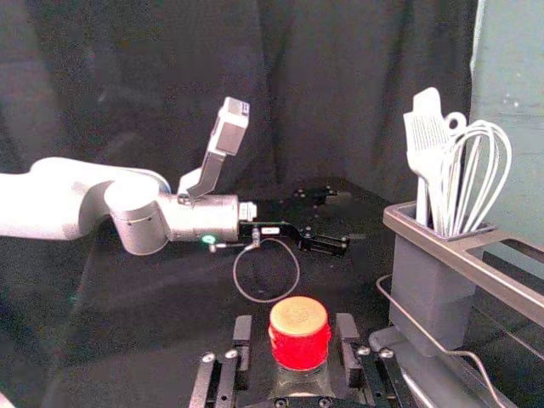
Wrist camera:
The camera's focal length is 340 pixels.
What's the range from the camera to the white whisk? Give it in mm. 263 millimeters.
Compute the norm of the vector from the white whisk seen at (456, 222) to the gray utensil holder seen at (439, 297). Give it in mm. 62 millimeters.
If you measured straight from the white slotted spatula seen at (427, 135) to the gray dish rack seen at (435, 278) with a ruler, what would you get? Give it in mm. 114 millimeters.
